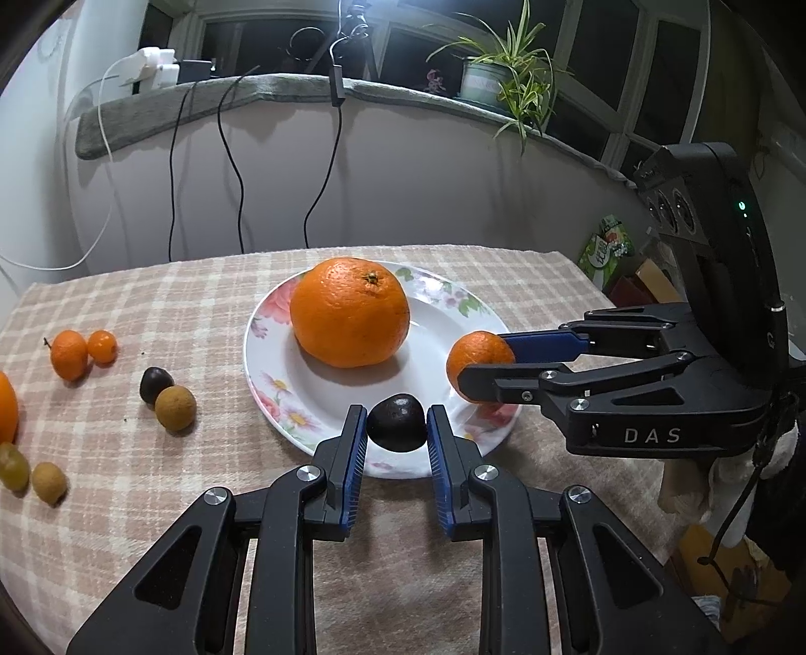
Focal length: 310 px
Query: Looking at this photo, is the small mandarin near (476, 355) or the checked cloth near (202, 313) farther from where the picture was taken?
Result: The checked cloth.
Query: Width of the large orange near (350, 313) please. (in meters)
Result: 0.070 m.
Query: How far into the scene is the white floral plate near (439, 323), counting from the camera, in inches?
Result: 9.3 in.
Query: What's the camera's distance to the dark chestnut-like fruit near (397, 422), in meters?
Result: 0.110 m.
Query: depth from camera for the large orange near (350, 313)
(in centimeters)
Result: 16.3 cm.
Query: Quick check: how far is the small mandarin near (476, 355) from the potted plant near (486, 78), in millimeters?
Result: 570 mm.
